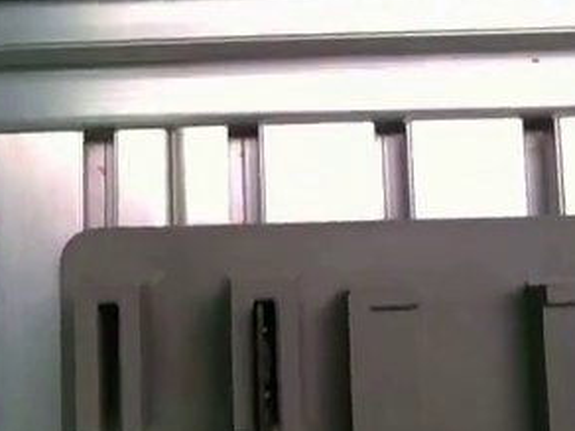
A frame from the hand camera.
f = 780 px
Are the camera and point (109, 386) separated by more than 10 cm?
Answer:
Yes.
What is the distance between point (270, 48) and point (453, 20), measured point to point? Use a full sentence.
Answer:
A string stretched from point (270, 48) to point (453, 20) would measure 5.0 cm.
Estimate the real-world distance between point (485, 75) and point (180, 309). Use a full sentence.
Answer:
Measured in 3D, the distance from point (485, 75) to point (180, 309) is 10.4 cm.
